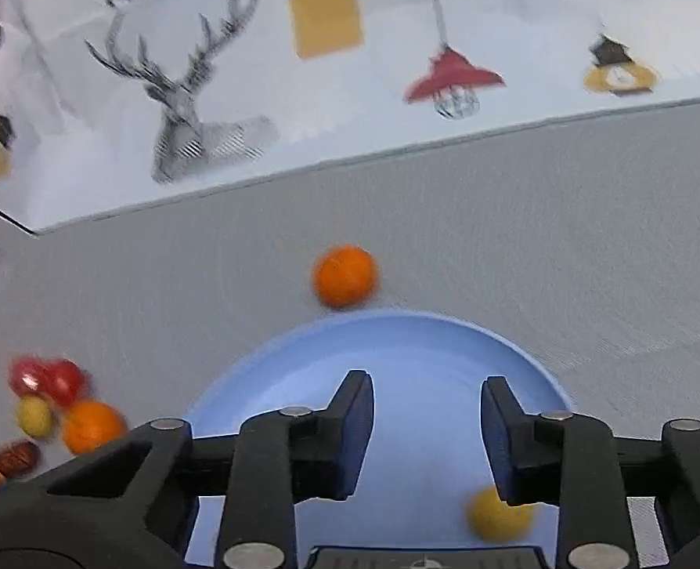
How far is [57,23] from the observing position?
0.52 m

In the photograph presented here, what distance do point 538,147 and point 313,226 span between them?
16.7 cm

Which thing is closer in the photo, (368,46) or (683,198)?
(683,198)

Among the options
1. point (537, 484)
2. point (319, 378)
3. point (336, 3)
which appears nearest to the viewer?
point (537, 484)

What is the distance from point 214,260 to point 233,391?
0.450 feet

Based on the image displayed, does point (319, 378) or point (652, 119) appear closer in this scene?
point (319, 378)

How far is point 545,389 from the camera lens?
0.805ft

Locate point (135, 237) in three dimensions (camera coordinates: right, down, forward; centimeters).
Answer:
(-17.7, -3.7, 45.8)

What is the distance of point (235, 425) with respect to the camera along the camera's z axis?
11.61 inches

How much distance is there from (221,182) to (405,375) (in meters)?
0.26

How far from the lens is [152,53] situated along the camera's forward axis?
53.0 cm

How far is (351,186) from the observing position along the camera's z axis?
1.379ft

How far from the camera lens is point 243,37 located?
50.5cm

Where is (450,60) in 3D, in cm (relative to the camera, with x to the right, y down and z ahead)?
(8.1, -18.7, 46.0)

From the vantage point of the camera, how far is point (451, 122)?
17.11 inches

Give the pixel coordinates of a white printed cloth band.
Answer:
(512,40)

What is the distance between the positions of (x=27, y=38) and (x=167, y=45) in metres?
0.18

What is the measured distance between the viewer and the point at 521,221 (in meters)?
0.35
